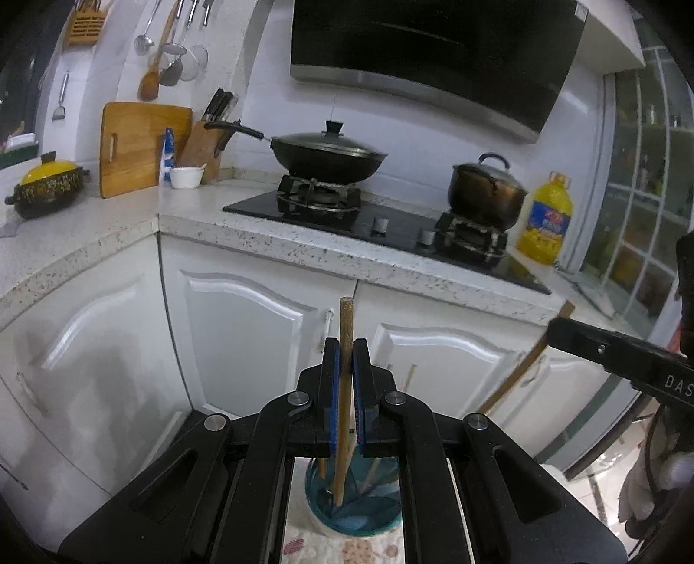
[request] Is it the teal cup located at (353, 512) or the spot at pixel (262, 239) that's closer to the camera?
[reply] teal cup located at (353, 512)
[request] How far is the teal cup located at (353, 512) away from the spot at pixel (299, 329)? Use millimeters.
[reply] 371
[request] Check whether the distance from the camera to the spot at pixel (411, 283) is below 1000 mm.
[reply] Yes.
